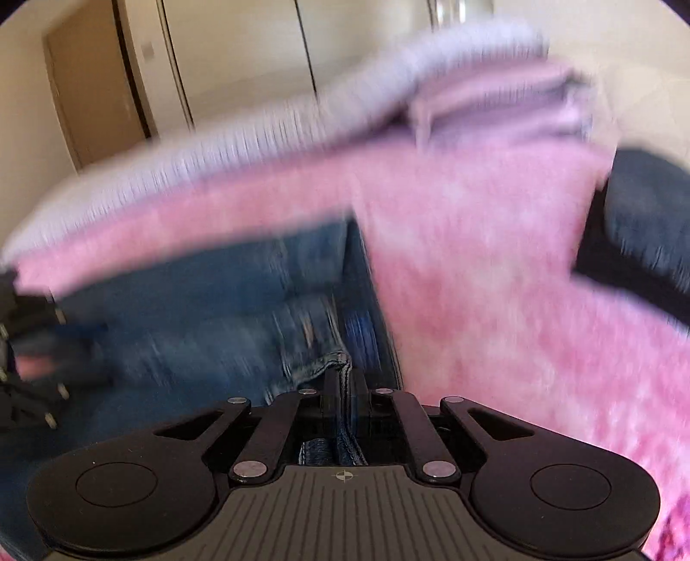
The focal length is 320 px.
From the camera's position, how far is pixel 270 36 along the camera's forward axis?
1288mm

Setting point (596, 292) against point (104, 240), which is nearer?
point (596, 292)

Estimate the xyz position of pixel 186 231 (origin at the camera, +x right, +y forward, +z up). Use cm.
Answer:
(-25.2, 47.2, 10.6)

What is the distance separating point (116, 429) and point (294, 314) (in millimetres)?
155

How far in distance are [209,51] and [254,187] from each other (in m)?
1.499

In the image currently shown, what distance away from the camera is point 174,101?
57.01 inches

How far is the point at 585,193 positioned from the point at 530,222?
15.3cm

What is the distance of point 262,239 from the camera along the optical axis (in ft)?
1.130

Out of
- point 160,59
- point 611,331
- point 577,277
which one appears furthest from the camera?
point 160,59

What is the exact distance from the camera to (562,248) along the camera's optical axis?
25.7 centimetres

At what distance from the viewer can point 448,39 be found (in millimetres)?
488

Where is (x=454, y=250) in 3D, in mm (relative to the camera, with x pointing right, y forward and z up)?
(109, 289, 44)

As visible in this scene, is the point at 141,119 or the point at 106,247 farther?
the point at 141,119

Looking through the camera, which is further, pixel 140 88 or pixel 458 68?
pixel 140 88

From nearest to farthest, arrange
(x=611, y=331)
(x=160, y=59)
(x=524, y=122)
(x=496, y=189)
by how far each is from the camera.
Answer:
(x=611, y=331) → (x=496, y=189) → (x=524, y=122) → (x=160, y=59)

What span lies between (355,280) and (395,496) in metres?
0.224

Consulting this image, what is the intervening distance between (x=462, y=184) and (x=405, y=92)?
32.2 centimetres

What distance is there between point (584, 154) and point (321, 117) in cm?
55.6

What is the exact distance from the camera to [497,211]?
33.8 centimetres

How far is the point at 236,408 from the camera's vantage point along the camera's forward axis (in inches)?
3.10

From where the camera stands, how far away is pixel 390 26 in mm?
1273

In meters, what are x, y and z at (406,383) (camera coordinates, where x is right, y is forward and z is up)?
(0.039, 0.184, -0.052)

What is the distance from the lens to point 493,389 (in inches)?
6.56
